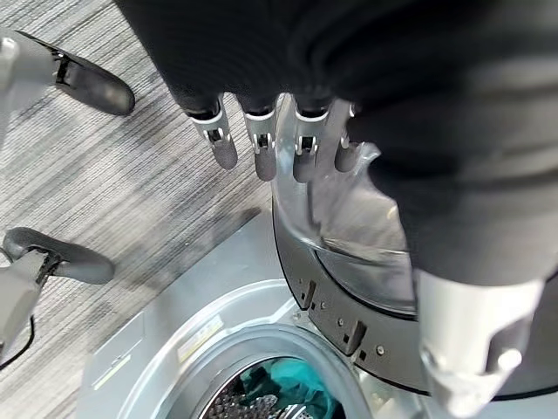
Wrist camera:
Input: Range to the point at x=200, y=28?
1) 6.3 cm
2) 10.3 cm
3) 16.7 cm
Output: 1
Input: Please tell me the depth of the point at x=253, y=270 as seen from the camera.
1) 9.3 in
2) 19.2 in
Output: 2
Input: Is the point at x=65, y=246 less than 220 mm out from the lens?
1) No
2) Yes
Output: 1
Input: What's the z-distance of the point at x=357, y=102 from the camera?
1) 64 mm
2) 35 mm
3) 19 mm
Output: 1
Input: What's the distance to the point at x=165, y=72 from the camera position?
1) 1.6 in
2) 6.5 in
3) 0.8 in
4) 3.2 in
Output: 4
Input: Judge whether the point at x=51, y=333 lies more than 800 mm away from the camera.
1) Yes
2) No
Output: 2
